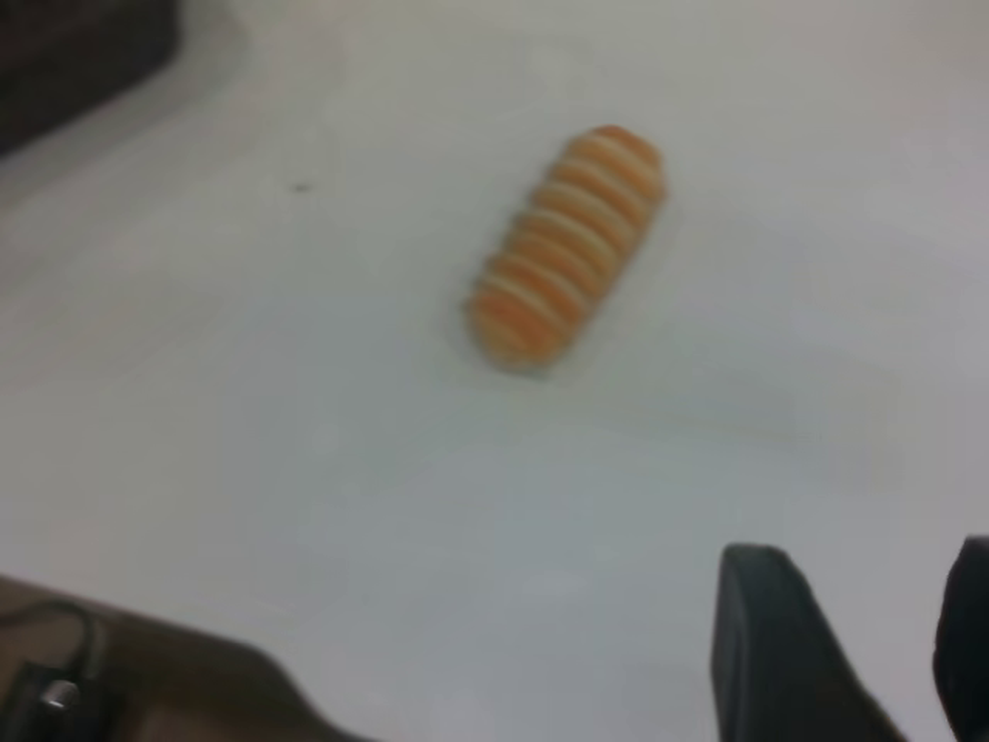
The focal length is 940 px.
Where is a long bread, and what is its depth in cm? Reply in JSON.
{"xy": [567, 249], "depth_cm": 46.1}
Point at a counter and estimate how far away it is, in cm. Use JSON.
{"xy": [388, 466], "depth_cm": 46.2}
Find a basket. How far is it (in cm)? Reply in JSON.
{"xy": [78, 53], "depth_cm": 50.9}
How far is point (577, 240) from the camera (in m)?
0.46
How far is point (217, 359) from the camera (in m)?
0.49
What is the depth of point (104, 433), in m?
0.47
